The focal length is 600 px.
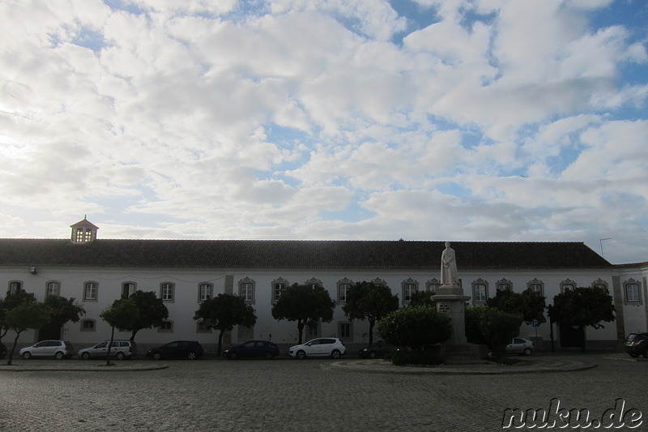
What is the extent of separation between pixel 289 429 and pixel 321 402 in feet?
10.7

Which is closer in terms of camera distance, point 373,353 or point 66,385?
point 66,385

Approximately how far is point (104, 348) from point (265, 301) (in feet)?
38.3

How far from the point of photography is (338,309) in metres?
41.5

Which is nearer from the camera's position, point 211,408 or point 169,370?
point 211,408

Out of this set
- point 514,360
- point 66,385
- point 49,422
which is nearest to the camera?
point 49,422

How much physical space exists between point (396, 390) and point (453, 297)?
8898 mm

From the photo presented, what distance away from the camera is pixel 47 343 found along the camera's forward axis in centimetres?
3416

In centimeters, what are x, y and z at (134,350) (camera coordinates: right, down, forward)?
(-1093, 777, 3466)

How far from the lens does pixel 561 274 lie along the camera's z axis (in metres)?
42.6

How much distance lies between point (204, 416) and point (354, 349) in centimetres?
3068

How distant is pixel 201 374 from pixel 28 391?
21.2ft

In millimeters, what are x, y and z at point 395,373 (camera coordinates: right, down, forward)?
(2295, 5031, 19203)

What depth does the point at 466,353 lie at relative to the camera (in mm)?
21953

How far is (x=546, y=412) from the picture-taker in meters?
10.8

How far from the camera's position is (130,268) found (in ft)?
137

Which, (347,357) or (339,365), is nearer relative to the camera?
(339,365)

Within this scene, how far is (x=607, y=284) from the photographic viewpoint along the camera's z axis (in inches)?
1671

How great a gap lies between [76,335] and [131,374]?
22057 millimetres

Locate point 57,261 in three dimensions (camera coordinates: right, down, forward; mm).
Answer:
(-18732, 3184, 42094)

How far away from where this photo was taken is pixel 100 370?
76.7ft

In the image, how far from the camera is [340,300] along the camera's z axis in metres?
41.7

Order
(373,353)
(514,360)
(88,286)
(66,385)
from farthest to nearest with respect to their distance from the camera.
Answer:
1. (88,286)
2. (373,353)
3. (514,360)
4. (66,385)
